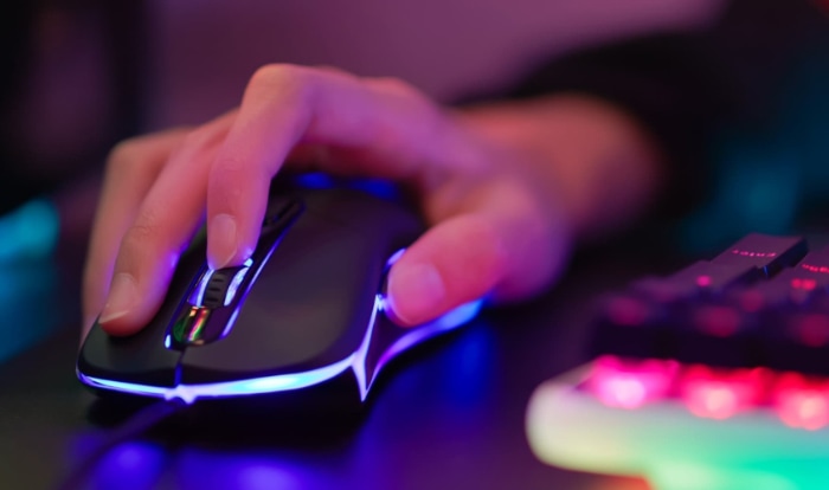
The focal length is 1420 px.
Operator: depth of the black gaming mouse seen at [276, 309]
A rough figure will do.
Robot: 325 millimeters
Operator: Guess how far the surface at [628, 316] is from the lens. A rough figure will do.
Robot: 315 millimeters
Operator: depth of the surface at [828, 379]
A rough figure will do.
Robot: 300 millimeters
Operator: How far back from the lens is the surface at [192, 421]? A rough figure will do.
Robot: 319 millimeters
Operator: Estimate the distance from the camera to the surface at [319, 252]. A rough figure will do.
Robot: 346 millimeters
